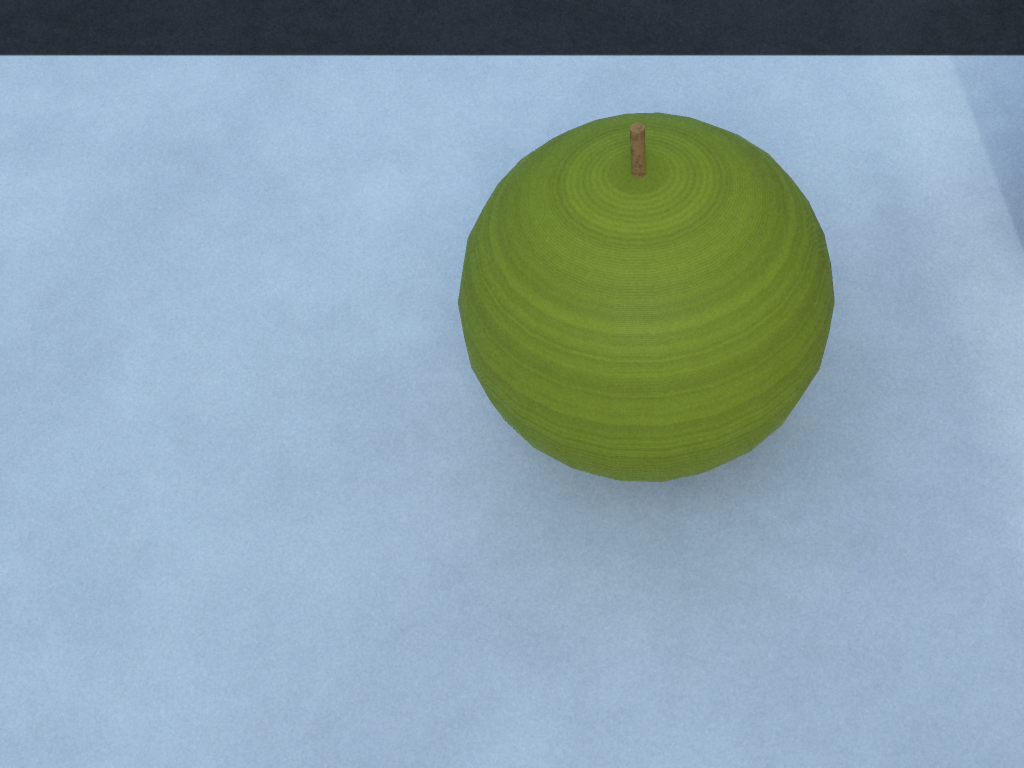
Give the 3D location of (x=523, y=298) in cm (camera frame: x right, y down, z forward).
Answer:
(0.2, -1.5, 19.6)

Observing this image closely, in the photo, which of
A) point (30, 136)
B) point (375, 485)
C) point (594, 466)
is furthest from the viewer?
point (30, 136)

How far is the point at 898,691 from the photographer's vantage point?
0.204 m

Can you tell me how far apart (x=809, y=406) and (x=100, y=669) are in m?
0.156

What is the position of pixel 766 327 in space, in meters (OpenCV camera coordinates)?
(0.043, -0.010, 0.192)

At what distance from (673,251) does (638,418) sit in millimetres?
29

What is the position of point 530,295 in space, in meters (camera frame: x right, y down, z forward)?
(0.003, -0.015, 0.195)

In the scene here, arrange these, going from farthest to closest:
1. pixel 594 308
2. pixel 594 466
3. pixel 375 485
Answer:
pixel 375 485 > pixel 594 466 > pixel 594 308

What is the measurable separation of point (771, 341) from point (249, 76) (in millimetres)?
205

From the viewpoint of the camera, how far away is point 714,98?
1.001ft

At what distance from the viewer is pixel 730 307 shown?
0.618ft

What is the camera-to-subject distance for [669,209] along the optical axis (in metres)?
0.191

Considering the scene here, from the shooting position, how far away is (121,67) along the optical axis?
13.56 inches

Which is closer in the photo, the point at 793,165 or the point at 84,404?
the point at 84,404

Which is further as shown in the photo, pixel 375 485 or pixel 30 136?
pixel 30 136

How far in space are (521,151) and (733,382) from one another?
0.130 metres

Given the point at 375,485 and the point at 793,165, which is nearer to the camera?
the point at 375,485

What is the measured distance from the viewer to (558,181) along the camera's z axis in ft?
0.654

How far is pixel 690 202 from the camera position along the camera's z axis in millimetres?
192

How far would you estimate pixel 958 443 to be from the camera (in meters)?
0.233

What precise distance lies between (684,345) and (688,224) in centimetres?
2.1

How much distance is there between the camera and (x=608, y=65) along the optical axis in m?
0.319

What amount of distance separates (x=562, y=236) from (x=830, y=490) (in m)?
0.082
